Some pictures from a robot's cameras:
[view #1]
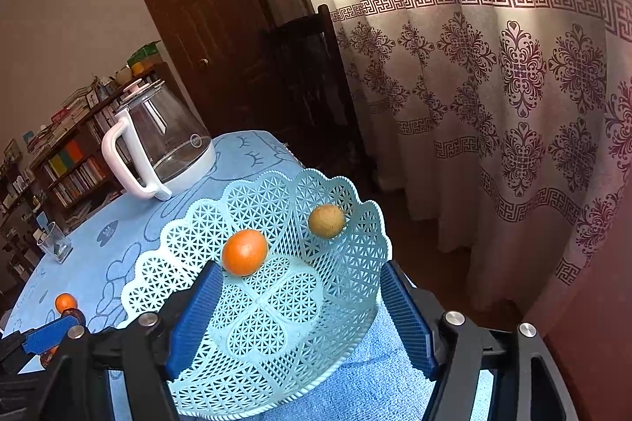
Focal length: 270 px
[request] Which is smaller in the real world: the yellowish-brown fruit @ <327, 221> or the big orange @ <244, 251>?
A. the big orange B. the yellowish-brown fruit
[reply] B
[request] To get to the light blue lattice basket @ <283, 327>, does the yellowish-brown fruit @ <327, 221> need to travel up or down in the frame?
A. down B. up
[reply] A
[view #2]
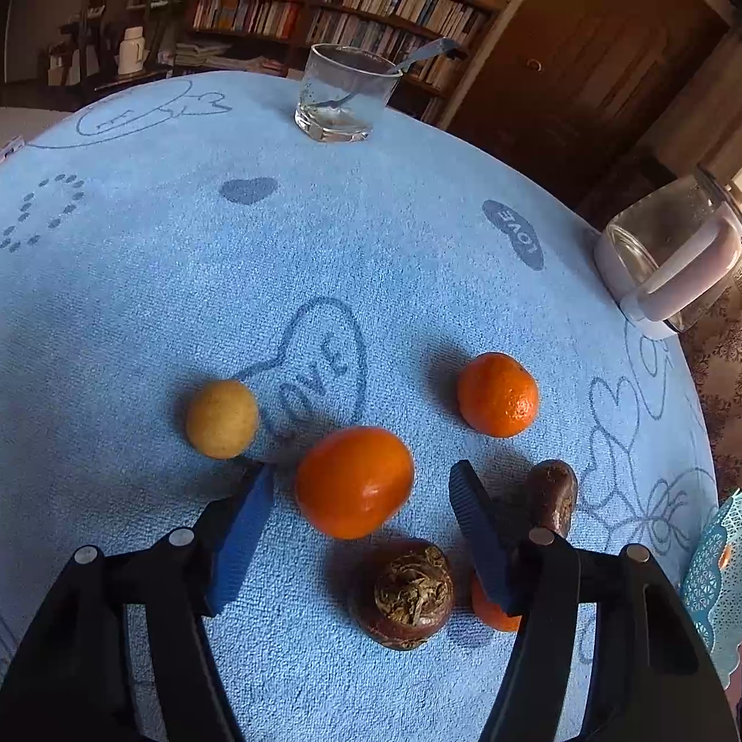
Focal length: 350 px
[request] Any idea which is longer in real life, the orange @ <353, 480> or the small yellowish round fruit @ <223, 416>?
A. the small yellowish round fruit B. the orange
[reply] B
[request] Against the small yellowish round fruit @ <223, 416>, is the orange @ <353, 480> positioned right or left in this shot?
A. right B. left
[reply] A
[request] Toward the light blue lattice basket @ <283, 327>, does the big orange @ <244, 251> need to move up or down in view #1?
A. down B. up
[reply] A
